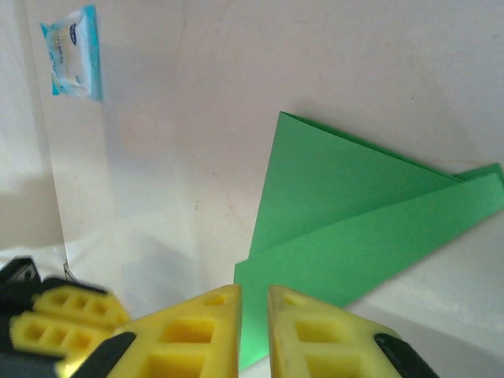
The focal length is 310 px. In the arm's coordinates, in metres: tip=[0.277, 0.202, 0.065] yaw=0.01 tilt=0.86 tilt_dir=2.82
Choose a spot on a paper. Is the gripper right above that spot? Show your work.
Paper: pixel (333, 184)
Going straight down, the gripper lands at: (350, 250)
Error right in the picture ≈ -0.011 m
Error up in the picture ≈ 0.026 m
Picture right, in the arm's axes = (cos(yaw), sin(yaw)) = (cos(0.01), sin(0.01)) = (1.000, 0.010)
Picture up, in the arm's axes = (-sin(yaw), cos(yaw)) = (-0.010, 1.000)
Move = error right · picture right + error up · picture up = -0.011 · (1.000, 0.010) + 0.026 · (-0.010, 1.000) = (-0.011, 0.026) m
New position = tip + move = (0.277, 0.202) + (-0.011, 0.026) = (0.266, 0.228) m
Distance to move = √((-0.011)² + 0.026²) = 0.028 m
Lined up (within 0.02 m)? 0.028 ≥ 0.02, so no
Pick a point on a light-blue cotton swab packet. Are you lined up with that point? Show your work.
Light-blue cotton swab packet: pixel (72, 37)
Going straight down, the gripper lands at: (350, 250)
Error right in the picture ≈ -0.347 m
Error up in the picture ≈ 0.142 m
Picture right, in the arm's axes = (cos(yaw), sin(yaw)) = (cos(0.01), sin(0.01)) = (1.000, 0.010)
Picture up, in the arm's axes = (-sin(yaw), cos(yaw)) = (-0.010, 1.000)
Move = error right · picture right + error up · picture up = -0.347 · (1.000, 0.010) + 0.142 · (-0.010, 1.000) = (-0.348, 0.139) m
New position = tip + move = (0.277, 0.202) + (-0.348, 0.139) = (-0.071, 0.341) m
Distance to move = √((-0.348)² + 0.139²) = 0.375 m
Lined up (within 0.02 m)? 0.375 ≥ 0.02, so no
